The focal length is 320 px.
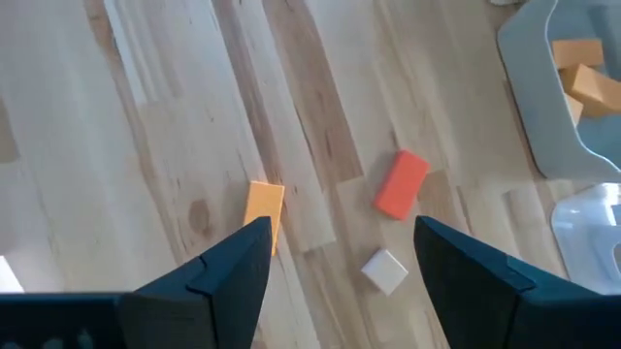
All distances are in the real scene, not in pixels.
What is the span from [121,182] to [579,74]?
1.461ft

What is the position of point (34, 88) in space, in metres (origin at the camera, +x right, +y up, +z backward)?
(-0.231, 0.071, -0.255)

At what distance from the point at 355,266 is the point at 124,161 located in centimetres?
22.3

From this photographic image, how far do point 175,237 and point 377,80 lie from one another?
0.237 meters

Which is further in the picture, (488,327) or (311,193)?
(311,193)

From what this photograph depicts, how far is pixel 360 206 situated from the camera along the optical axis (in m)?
0.299

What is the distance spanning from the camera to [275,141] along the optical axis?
0.946ft

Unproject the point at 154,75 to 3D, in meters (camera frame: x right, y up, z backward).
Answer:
(-0.141, 0.088, -0.273)

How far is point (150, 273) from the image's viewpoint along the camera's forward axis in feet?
0.857

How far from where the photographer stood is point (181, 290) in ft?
0.193

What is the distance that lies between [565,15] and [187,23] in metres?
0.398

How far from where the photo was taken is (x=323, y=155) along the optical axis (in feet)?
0.970

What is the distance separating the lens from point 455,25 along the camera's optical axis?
1.088 ft

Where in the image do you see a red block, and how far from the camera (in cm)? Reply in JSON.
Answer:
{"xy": [400, 184], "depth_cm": 29.0}

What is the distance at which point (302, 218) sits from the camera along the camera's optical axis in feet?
0.945

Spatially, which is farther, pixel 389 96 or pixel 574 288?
pixel 389 96

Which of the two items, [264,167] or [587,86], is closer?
[264,167]

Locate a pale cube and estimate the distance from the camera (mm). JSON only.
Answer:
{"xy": [384, 271], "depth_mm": 287}

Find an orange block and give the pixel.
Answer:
(262, 209)

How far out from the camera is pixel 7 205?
0.806 feet
